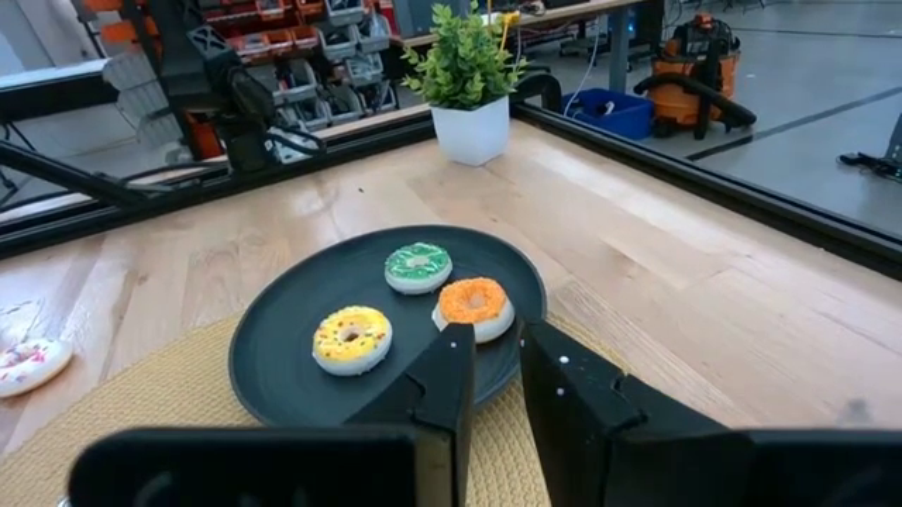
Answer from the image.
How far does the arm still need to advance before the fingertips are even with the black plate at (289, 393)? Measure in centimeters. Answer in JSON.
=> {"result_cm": 11.8}
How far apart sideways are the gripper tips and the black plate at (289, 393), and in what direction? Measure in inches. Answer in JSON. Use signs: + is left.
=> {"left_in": 4.1}
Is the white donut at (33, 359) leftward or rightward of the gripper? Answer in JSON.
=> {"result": "left"}
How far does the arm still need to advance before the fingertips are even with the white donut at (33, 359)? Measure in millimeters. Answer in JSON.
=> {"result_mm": 168}
